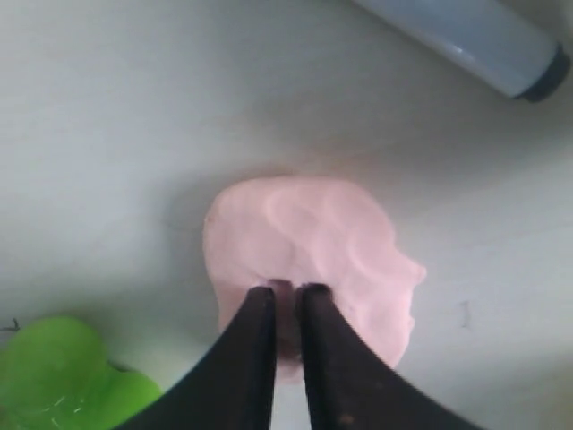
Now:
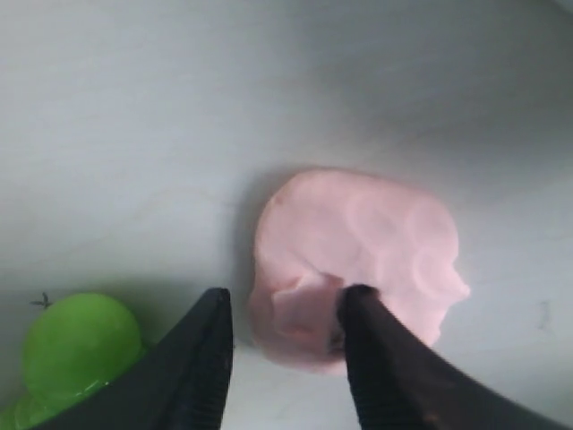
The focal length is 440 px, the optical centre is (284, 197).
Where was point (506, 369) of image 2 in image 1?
[438, 366]
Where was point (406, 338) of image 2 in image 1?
on the gripper
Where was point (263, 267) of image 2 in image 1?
[212, 284]
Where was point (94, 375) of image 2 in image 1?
[62, 392]
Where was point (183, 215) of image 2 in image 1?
[140, 241]
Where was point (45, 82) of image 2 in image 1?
[10, 128]
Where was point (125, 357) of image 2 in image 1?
[91, 375]
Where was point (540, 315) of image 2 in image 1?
[462, 315]
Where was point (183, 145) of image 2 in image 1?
[138, 178]
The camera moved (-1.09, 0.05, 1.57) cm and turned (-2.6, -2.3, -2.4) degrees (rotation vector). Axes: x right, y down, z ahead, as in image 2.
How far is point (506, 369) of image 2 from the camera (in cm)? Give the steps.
Same point in image 1: (438, 366)
Lens distortion: small
Without the rotation = (438, 366) rotated by (2.6, 2.3, 2.4) degrees = (449, 352)
Disparity in x = 449 − 506 = -57 px
Pixels from centre = 449 − 284 = 165 px
Depth = (focal length × move right − pixels from centre × move ahead) / disparity = (440 × (-1.09) − 165 × 1.57) / (-57) = (-479.6 − 259.05) / (-57) = -738.65 / (-57) = 13.0 cm
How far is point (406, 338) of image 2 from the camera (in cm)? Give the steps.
Same point in image 1: it moves with the camera, so can't triangulate
Estimated depth ≈ 8.9 cm
